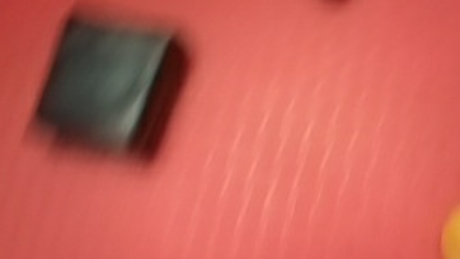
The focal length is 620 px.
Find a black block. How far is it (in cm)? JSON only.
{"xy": [114, 81], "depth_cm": 21.6}
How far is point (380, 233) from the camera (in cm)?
21.9
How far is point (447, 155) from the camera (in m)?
0.22
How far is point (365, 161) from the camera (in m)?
0.22
